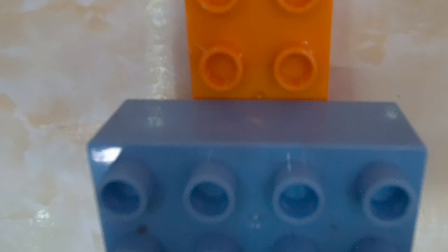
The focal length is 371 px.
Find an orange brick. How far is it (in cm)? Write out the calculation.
Pixel: (260, 18)
Endpoints: (187, 21), (331, 21)
Size in pixels = 331 - 187 = 144 px
Physical size ~ 3.3 cm
Distance = focal length * physical size / size in pixels = 371 * 3.3 / 144 = 8.5 cm
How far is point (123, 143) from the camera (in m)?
0.071
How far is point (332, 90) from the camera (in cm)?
10.7
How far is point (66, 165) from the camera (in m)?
0.117
